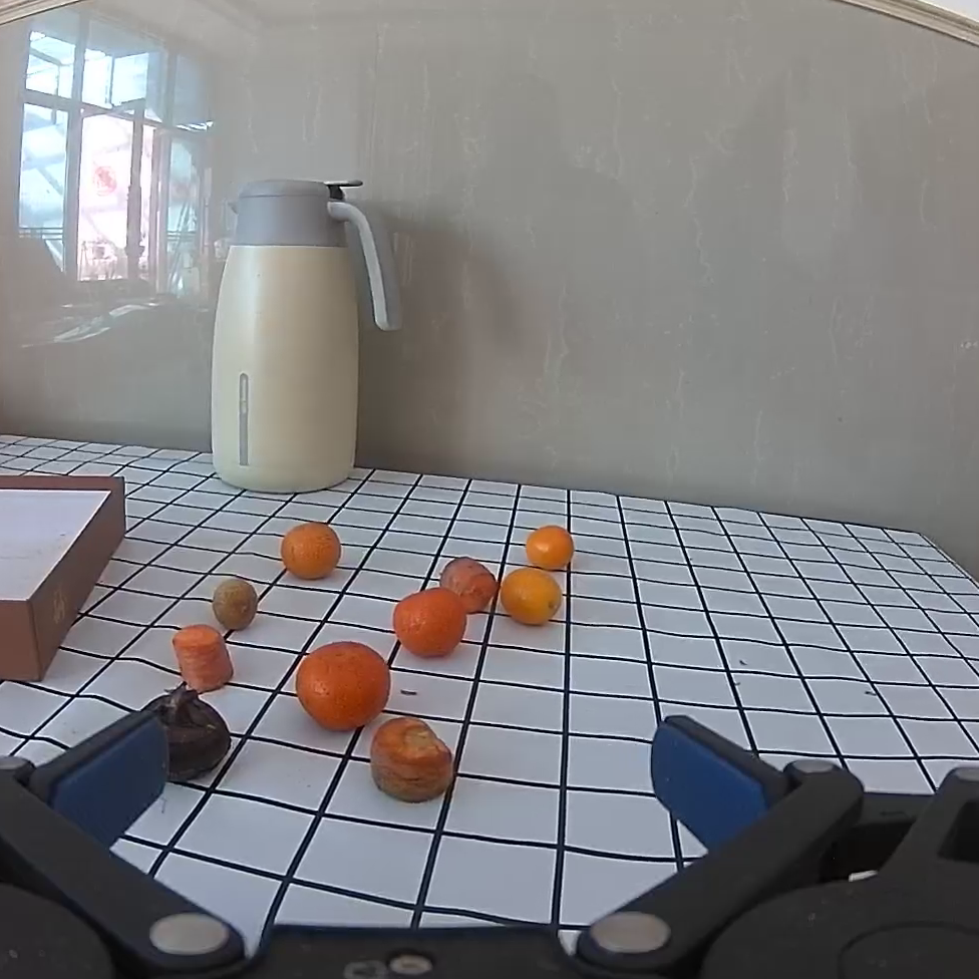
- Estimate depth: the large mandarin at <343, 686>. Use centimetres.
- Approximately 32.3 cm.
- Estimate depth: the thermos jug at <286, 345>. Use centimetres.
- Approximately 60.6 cm.
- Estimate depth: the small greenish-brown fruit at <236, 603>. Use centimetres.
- Approximately 41.2 cm.
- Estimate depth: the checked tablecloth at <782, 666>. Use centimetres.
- Approximately 40.2 cm.
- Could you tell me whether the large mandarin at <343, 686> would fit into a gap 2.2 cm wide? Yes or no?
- No.
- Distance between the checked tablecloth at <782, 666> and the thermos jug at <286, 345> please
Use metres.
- Approximately 0.451 m.
